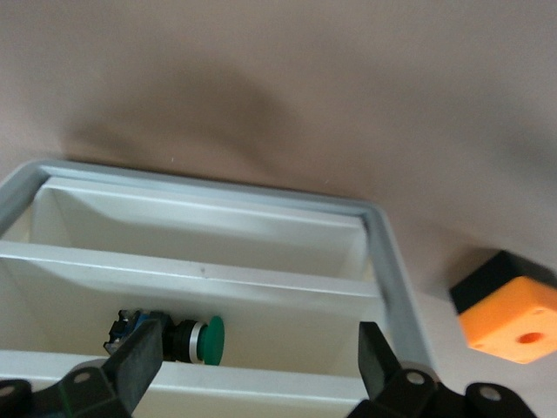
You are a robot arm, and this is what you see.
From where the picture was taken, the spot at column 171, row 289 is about twenty-three centimetres away.
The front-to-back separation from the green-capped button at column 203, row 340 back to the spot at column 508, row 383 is twenty-seven centimetres.
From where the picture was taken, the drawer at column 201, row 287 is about twenty-two centimetres away.
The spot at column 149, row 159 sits twenty-seven centimetres from the camera.
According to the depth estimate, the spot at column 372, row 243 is twenty-six centimetres from the camera.
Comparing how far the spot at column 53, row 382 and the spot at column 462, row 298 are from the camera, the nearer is the spot at column 53, row 382.
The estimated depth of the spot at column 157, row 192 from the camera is twenty-six centimetres.
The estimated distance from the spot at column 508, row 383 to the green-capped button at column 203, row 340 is fifty-one centimetres.
